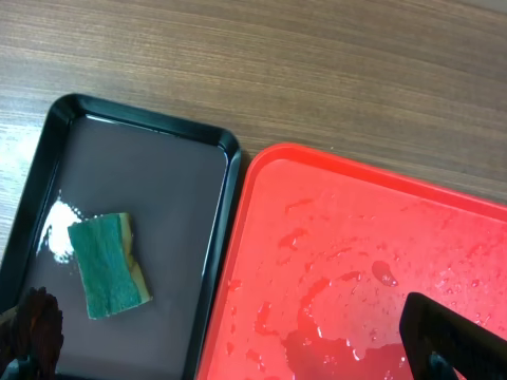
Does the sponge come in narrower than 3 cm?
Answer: no
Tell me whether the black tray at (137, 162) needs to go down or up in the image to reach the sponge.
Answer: down
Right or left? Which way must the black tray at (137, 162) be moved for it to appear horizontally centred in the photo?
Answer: right
